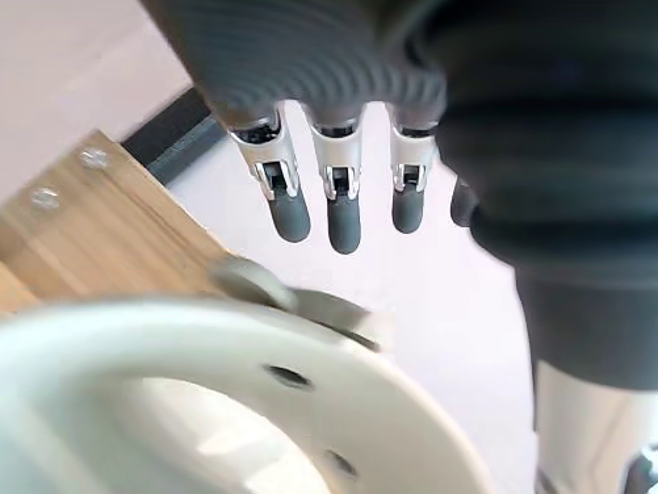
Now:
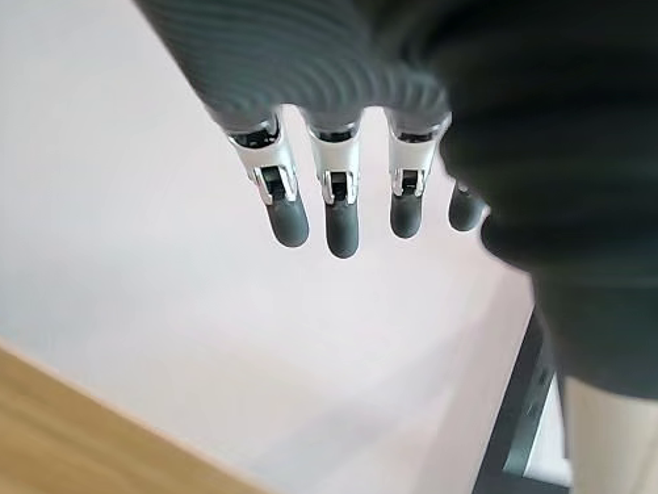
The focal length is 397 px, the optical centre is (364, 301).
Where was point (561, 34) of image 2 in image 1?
on the gripper
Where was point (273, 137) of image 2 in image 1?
on the gripper
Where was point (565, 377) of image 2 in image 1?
on the gripper
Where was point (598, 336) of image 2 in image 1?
on the gripper
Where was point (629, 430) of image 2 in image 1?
on the gripper
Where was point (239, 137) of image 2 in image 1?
on the gripper
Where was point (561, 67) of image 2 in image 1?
on the gripper
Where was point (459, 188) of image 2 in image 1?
on the gripper
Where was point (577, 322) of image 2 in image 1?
on the gripper
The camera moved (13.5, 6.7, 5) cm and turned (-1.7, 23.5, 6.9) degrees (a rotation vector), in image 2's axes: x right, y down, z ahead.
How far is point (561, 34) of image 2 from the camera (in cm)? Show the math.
In image 1: it moves with the camera, so can't triangulate
Depth by eye: about 4.2 cm
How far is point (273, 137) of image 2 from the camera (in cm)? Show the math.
In image 1: it moves with the camera, so can't triangulate
Depth by eye: about 10.4 cm
